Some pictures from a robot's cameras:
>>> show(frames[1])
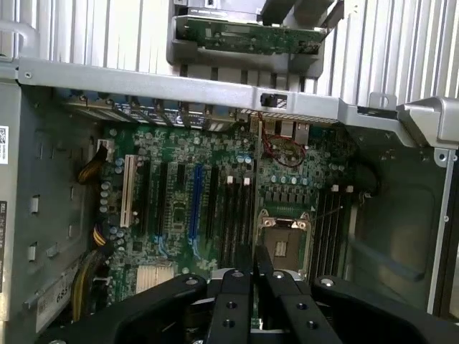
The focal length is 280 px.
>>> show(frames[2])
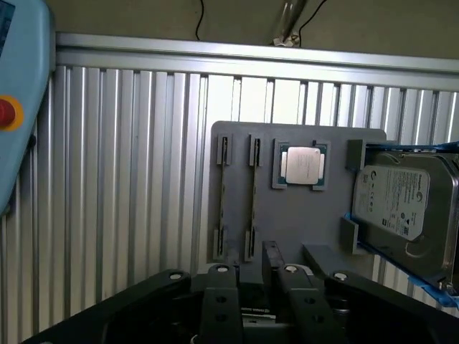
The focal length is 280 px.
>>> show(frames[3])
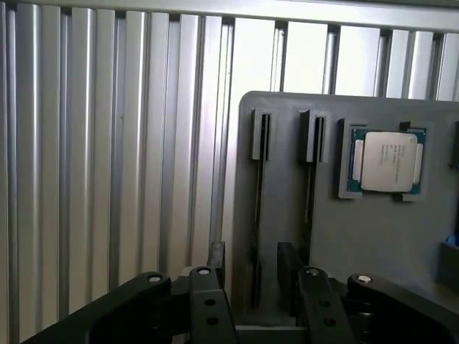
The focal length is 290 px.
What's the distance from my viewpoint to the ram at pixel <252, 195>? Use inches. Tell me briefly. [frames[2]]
13.3 inches or so.
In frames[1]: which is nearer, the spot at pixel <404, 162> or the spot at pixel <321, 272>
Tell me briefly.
The spot at pixel <404, 162> is the nearer one.
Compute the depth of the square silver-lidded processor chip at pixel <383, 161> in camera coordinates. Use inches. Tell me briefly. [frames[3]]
That's 8.0 inches.
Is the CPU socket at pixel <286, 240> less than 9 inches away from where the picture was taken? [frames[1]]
no
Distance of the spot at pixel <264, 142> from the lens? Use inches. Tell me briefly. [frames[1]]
It's about 14.1 inches away.
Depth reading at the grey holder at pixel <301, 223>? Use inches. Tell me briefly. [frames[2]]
Looks like 13.5 inches.
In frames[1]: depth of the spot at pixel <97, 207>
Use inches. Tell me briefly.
Estimated at 13.7 inches.
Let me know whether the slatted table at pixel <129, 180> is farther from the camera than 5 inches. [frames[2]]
yes
